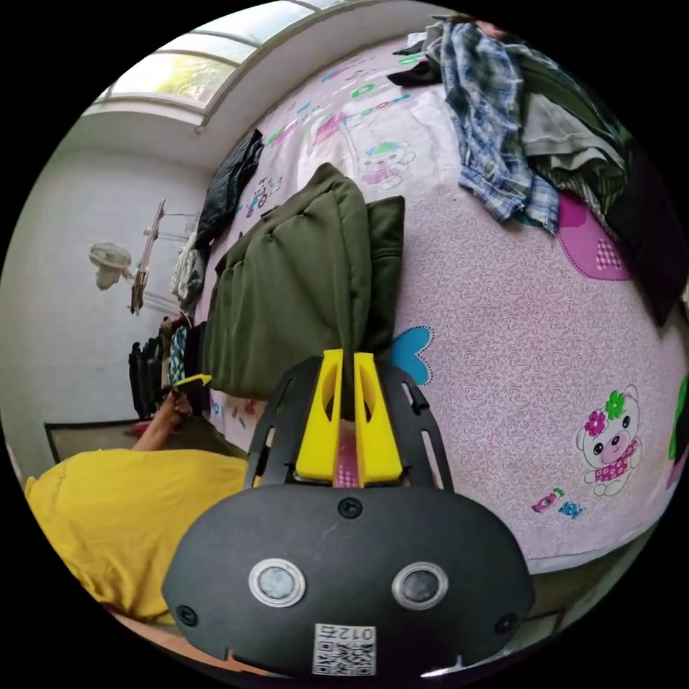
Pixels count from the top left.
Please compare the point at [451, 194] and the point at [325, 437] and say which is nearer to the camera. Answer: point at [325, 437]
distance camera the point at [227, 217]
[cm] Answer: 55.2
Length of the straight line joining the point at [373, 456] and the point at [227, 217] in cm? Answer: 83.9
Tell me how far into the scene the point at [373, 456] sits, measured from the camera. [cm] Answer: 6.3
